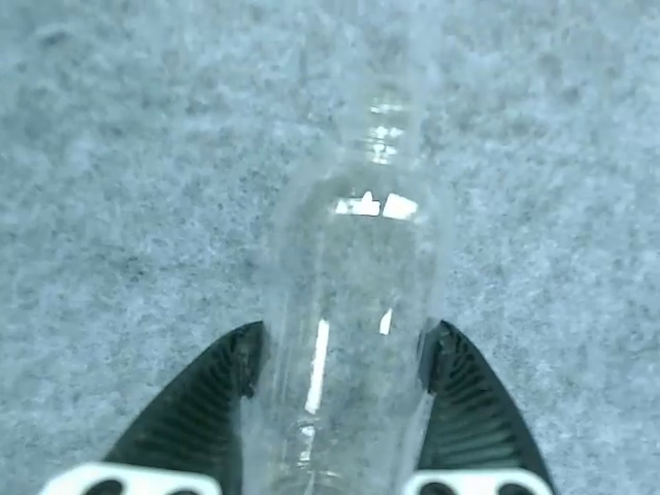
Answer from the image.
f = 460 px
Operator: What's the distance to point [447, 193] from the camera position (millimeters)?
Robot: 121 millimeters from the camera.
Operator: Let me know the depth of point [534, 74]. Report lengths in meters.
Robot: 0.116 meters.
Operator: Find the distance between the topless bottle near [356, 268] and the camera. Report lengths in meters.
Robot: It's about 0.114 meters away.
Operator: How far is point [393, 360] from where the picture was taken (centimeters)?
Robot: Its depth is about 12.1 centimeters.
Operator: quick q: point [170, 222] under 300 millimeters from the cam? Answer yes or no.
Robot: yes
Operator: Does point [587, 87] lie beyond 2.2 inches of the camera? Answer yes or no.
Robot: yes
